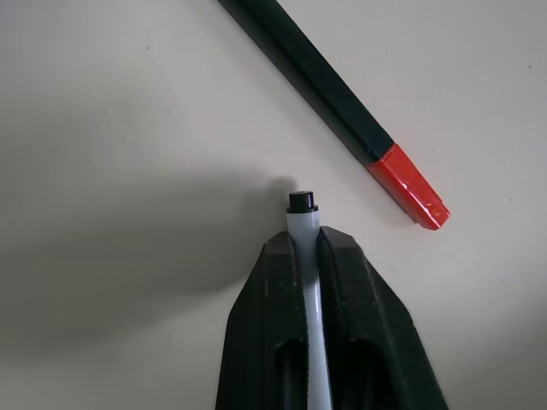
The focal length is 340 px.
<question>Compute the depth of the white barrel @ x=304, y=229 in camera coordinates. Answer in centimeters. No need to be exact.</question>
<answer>That's 9 cm.</answer>
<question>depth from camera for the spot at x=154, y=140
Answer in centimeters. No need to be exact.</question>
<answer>Depth: 9 cm.</answer>
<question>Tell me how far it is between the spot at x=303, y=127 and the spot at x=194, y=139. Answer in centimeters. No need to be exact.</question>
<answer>I get 3 cm.</answer>
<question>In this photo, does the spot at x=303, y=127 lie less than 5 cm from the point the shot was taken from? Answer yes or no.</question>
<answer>no</answer>
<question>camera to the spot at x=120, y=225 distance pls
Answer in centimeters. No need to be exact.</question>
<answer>Roughly 9 cm from the viewpoint.</answer>
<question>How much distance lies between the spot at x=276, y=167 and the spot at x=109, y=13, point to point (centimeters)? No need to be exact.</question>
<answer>About 6 cm, straight-line.</answer>
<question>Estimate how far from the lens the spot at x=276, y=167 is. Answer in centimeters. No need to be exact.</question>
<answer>The camera is 10 cm from the spot at x=276, y=167.</answer>
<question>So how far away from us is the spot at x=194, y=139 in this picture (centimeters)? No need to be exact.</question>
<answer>Estimated at 10 cm.</answer>
